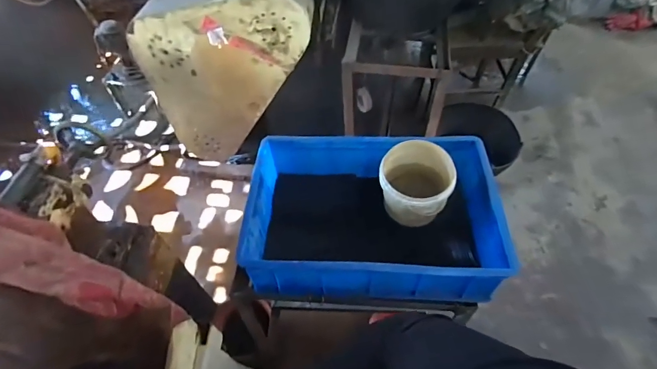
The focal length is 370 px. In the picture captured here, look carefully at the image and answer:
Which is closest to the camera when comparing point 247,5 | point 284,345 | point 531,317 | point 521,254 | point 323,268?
point 323,268

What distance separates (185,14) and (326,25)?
0.453 metres

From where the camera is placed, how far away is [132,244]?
0.804 metres

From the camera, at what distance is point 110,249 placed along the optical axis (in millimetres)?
783

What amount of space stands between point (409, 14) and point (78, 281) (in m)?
1.384

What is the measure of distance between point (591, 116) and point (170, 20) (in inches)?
86.90

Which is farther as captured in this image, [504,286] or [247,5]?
[504,286]

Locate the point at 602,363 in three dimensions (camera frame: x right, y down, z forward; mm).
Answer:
(988, 646, 1322)

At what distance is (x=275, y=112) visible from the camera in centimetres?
141.9

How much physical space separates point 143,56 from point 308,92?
56.7 centimetres

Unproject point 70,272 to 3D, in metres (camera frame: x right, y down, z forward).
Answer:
(-0.382, 0.131, 0.545)

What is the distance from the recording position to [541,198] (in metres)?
1.609

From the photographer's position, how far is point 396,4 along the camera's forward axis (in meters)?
1.430

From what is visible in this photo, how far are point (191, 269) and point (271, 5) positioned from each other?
1.042 metres

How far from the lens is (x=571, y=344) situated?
1368mm

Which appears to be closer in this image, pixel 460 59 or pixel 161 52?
pixel 161 52

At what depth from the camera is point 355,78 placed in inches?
52.06

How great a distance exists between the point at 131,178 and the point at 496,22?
180.6 cm

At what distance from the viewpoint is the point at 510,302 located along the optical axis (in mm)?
1463

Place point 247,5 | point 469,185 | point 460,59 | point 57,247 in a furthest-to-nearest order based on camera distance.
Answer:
point 460,59 → point 247,5 → point 469,185 → point 57,247

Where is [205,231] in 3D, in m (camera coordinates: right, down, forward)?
(-0.546, 0.211, 1.628)

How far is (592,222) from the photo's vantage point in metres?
1.539

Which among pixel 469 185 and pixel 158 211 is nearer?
pixel 469 185
